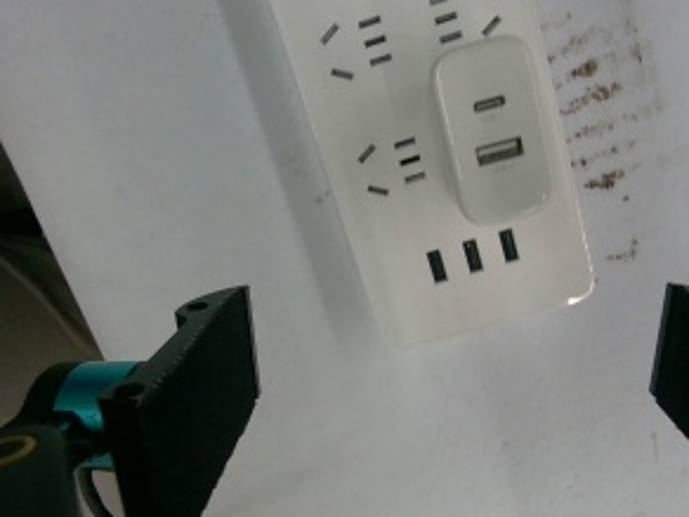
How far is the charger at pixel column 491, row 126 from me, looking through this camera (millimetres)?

181 mm or so.

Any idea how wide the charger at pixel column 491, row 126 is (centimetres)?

Around 3.5 cm across.

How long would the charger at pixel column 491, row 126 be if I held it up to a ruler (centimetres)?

Somewhere around 6.3 cm.

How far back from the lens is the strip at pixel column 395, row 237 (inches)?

The strip at pixel column 395, row 237 sits about 7.6 in away.

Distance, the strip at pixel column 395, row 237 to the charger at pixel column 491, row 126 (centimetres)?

roughly 5.3 cm

